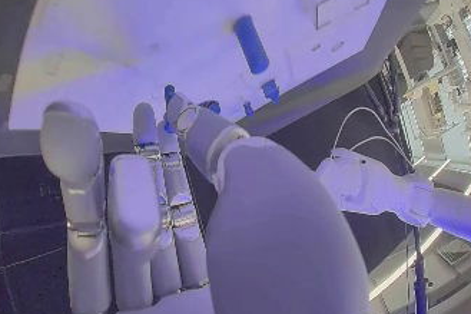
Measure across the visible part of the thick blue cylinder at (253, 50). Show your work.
Real size ~ 4.2 cm
Edges: (240, 17), (261, 70)
Size in pixels = sqrt((261 - 240)**2 + (70 - 17)**2) = 57 px
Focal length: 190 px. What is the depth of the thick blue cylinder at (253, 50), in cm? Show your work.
Depth = focal length * real size / size in pixels = 190 * 4.2 / 57 = 14.0 cm
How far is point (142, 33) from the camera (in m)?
0.124
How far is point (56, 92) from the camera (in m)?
0.130
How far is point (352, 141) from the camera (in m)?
0.647
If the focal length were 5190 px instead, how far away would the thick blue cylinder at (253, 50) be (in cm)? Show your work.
Depth = focal length * real size / size in pixels = 5190 * 4.2 / 57 = 382.4 cm
